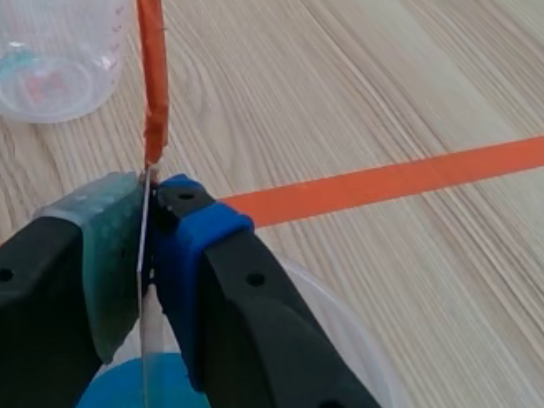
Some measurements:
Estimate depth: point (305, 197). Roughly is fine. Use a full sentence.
Looking through the camera, point (305, 197) is about 0.31 meters away.
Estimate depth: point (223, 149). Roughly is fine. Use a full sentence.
Looking through the camera, point (223, 149) is about 0.32 meters away.
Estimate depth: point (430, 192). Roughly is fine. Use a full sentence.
Looking through the camera, point (430, 192) is about 0.33 meters away.
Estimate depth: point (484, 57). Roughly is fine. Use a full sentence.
Looking through the camera, point (484, 57) is about 0.41 meters away.
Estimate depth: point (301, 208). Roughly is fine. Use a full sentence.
Looking through the camera, point (301, 208) is about 0.30 meters away.
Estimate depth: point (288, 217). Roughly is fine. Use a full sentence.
Looking through the camera, point (288, 217) is about 0.30 meters away.
